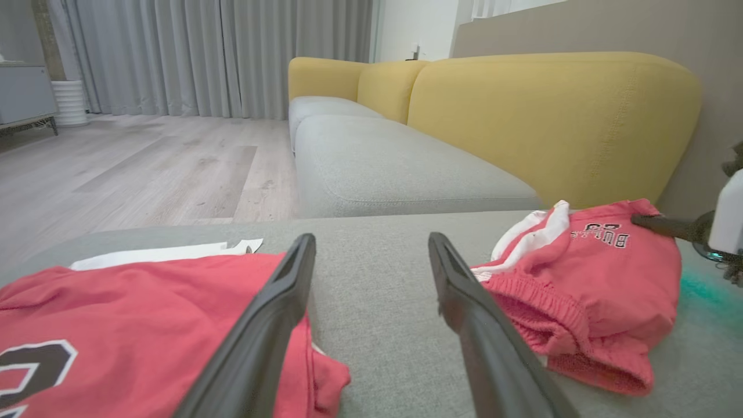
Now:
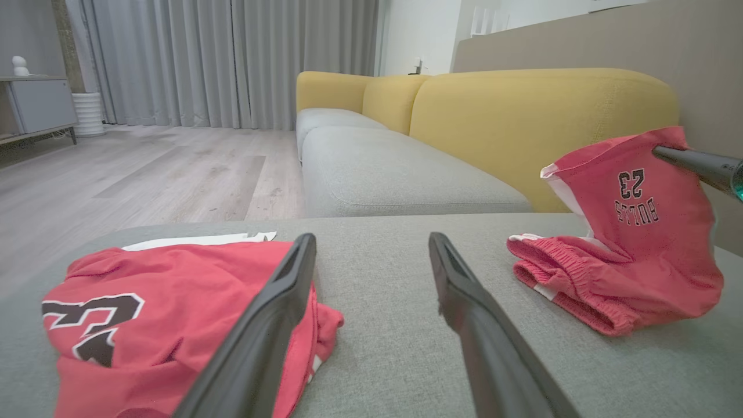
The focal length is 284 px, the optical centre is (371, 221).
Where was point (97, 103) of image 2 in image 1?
[80, 91]
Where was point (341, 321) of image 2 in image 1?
[346, 381]
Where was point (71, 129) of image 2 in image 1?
[51, 119]
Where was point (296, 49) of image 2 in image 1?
[288, 34]
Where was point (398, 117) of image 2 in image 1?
[395, 105]
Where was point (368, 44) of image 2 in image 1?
[363, 30]
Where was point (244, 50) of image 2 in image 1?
[233, 35]
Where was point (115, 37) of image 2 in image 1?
[97, 21]
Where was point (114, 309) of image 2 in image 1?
[34, 366]
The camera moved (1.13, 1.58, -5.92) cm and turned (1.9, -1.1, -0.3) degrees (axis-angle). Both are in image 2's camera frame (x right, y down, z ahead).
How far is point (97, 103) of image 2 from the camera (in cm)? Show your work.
Match in image 1: (80, 91)
Lens distortion: too large to triangulate
Estimated depth ~ 227.9 cm
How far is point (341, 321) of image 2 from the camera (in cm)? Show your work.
Match in image 1: (346, 381)
Lens distortion: small
With the camera's turn undone = (346, 381) rotated by (-1.9, 1.1, 0.3) degrees = (350, 393)
Shift in y = 393 - 321 = 72 px
Pixels from centre = 393 - 221 = 172 px
Depth = (focal length * move down - pixels from centre * move ahead) / shift = (284 * 1.58 - 172 * (-5.92)) / 72 = (448.72 - (-1018.24)) / 72 = 1466.96 / 72 = 20.4 cm
